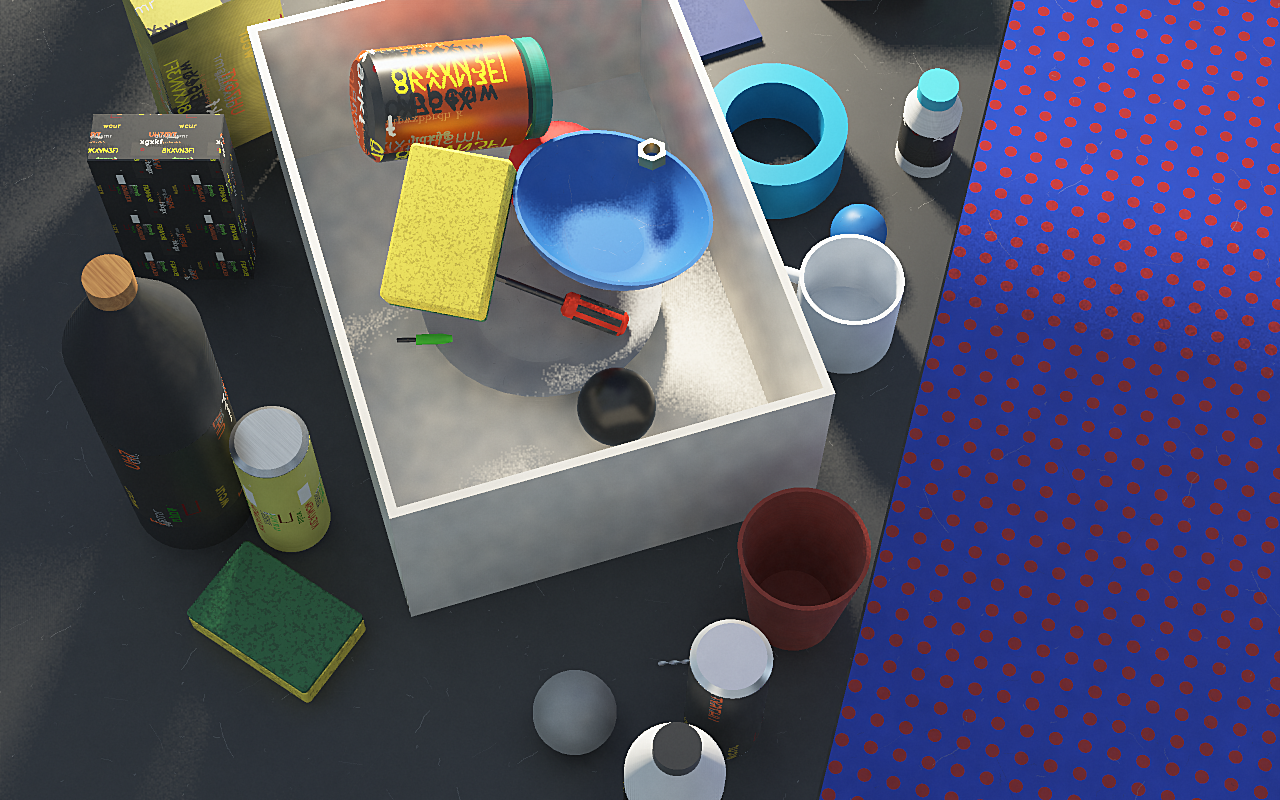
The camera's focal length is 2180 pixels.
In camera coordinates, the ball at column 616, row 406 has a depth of 1.54 meters.
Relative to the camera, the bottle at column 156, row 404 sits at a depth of 1.35 meters.
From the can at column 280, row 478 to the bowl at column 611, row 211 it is 0.32 meters.
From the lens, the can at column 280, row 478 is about 1.44 meters away.
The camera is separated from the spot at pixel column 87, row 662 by 1.51 meters.
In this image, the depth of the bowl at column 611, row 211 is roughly 1.58 meters.
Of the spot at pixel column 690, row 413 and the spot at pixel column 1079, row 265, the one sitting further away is the spot at pixel column 1079, row 265.
